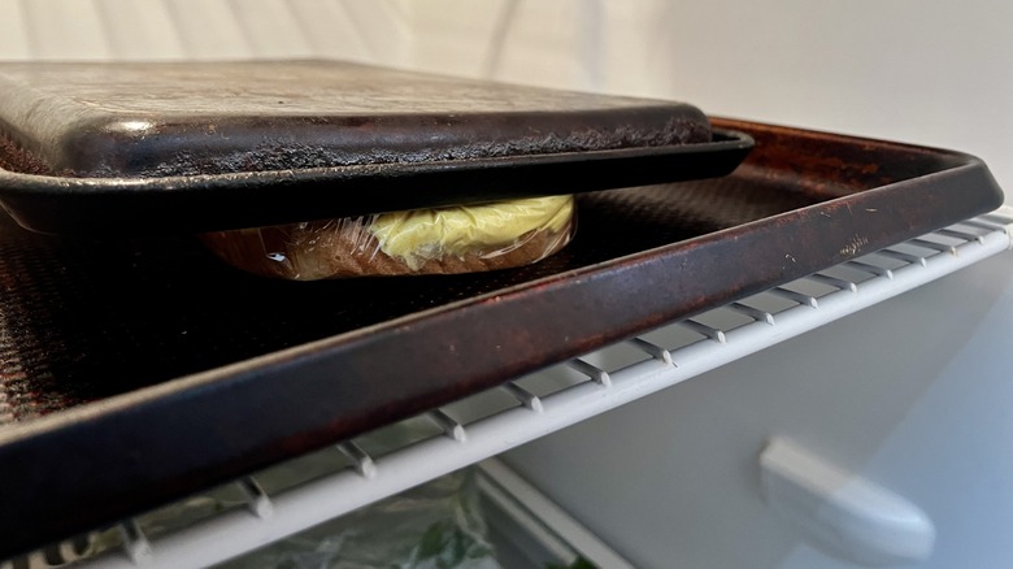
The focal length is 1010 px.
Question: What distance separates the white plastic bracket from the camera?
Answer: 36.7 cm

